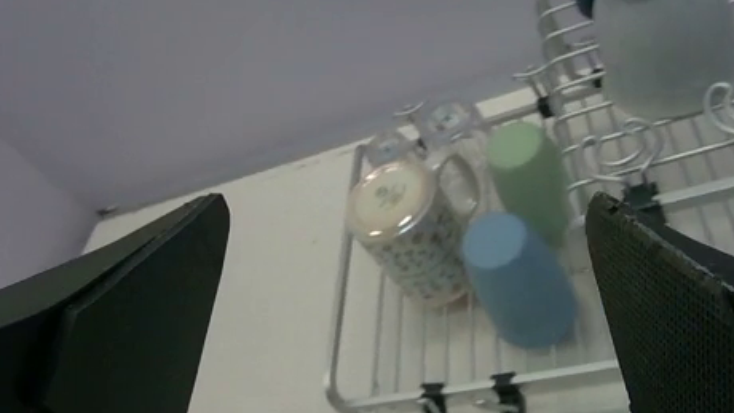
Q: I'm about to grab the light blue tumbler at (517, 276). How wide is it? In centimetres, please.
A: 6.7 centimetres
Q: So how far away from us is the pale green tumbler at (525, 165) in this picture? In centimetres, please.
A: 51.7 centimetres
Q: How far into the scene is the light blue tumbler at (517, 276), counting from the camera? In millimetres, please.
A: 464 millimetres
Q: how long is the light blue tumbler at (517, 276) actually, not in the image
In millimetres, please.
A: 123 millimetres
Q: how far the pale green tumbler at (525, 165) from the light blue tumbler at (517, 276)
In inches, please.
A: 3.8 inches
